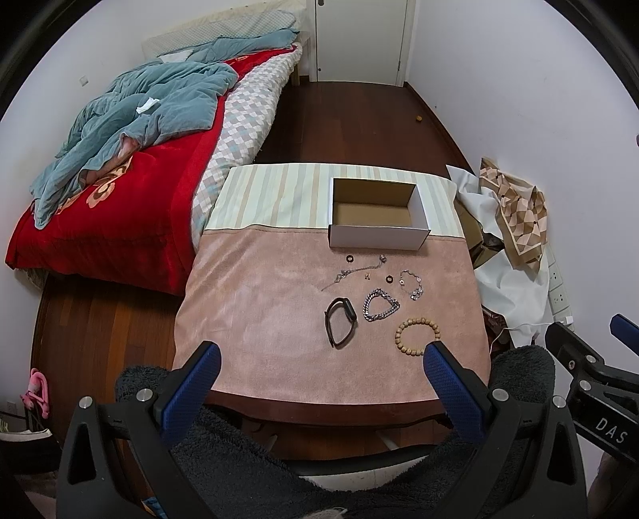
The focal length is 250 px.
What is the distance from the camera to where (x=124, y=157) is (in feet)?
1.90

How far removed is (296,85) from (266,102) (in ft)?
5.04

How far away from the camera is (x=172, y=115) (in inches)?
22.42

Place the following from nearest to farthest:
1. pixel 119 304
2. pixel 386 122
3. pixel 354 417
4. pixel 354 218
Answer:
pixel 354 417 → pixel 354 218 → pixel 119 304 → pixel 386 122

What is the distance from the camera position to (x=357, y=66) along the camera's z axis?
1.73 metres

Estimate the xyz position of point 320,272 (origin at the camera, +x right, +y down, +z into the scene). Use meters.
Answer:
(-0.001, 0.002, 0.446)

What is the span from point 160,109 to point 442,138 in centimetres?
171.8

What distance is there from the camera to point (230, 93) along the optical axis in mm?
759

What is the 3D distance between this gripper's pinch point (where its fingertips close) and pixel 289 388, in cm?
27.1

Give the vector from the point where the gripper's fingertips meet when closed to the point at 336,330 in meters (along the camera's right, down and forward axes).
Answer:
(0.026, 0.063, 0.266)

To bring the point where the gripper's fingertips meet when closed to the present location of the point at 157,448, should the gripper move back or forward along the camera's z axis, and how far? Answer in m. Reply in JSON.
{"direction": "back", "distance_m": 0.089}

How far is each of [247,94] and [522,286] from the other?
1308 mm

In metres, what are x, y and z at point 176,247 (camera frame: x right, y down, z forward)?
(-0.344, -0.057, 0.510)

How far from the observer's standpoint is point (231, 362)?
36.8 cm

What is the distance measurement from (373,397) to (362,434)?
48.8 centimetres

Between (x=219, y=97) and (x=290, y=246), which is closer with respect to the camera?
(x=290, y=246)

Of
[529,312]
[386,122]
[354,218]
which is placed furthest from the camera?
[386,122]

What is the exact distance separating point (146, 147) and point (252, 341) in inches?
30.18

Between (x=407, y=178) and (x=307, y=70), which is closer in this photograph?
(x=407, y=178)

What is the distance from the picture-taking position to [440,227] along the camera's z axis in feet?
1.62

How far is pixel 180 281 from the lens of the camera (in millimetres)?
599

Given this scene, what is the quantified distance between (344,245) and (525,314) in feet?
2.39

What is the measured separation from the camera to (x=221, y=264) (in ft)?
1.47

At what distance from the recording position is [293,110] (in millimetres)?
1568

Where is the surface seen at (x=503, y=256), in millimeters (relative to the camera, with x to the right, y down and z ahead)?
(683, -55, 736)

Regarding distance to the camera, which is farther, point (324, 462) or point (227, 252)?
point (227, 252)

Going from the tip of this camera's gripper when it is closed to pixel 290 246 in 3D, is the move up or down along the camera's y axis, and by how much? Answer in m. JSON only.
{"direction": "up", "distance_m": 0.082}
